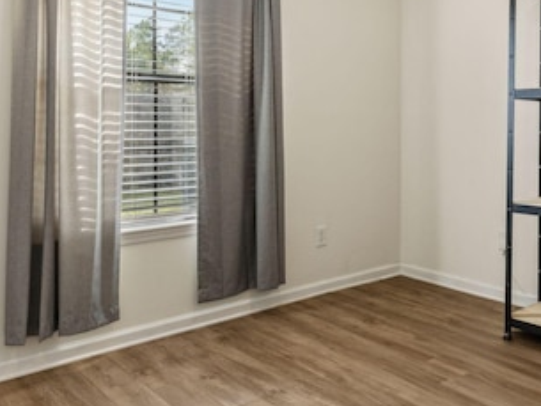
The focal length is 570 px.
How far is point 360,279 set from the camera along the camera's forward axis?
4.17 meters

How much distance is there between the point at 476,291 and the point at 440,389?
4.85 feet

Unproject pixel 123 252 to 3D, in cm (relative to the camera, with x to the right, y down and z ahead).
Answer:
(-74, 24, 319)

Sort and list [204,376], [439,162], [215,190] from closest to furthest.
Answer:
[204,376], [215,190], [439,162]

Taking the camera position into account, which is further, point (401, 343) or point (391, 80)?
point (391, 80)

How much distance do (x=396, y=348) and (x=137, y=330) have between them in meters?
1.37

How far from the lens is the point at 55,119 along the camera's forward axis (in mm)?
2801

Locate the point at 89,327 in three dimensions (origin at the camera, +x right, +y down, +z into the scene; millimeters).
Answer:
(-852, 587, 3043)

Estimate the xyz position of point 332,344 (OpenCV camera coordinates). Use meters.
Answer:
(0.34, 0.74, 3.09)

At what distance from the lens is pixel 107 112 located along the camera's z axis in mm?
2960

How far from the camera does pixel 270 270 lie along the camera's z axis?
3565mm

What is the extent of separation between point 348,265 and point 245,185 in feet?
3.61

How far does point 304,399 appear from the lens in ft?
8.26

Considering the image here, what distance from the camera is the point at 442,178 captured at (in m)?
4.00

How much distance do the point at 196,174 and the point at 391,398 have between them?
5.32ft

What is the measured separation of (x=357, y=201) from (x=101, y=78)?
1.96m

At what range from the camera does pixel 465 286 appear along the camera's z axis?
3883 mm

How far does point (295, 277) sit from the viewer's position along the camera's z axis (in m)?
3.85

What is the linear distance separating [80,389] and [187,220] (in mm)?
999

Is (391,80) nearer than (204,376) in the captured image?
No

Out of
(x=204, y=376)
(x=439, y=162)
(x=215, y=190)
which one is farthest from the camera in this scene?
(x=439, y=162)

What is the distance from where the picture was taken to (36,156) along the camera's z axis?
280cm
